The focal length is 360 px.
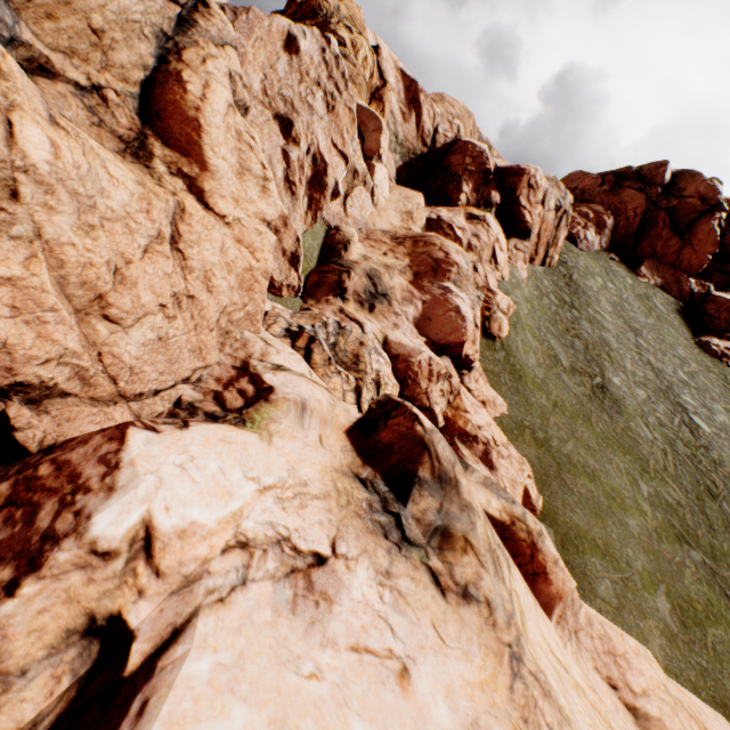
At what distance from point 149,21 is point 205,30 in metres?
1.25

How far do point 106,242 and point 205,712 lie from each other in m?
6.58

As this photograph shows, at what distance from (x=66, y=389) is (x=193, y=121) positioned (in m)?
5.49

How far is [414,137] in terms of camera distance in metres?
24.1

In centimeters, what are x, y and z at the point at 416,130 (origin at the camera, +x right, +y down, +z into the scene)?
(342, -1545, 2406)

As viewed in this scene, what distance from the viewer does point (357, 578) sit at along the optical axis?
609cm

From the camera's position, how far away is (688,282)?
38438 millimetres

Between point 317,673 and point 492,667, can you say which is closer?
point 317,673

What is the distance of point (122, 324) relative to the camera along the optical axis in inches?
253

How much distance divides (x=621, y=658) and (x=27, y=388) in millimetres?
15775

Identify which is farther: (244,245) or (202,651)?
(244,245)

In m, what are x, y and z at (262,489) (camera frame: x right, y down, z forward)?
(-1.79, 2.19, 6.39)

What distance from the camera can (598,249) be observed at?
3688 cm

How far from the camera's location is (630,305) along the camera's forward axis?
32375 millimetres

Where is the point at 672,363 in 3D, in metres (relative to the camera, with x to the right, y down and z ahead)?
(24.38, -0.14, 28.95)

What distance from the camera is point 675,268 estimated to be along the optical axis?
129 ft

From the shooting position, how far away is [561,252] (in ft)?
106

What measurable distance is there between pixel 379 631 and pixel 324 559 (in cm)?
133

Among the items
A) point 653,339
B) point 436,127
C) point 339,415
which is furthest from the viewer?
point 653,339

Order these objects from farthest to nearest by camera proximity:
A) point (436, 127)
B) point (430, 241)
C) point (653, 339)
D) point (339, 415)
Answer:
point (653, 339), point (436, 127), point (430, 241), point (339, 415)

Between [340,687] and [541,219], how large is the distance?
94.3 ft

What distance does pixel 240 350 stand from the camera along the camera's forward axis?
855cm

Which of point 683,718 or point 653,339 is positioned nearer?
point 683,718
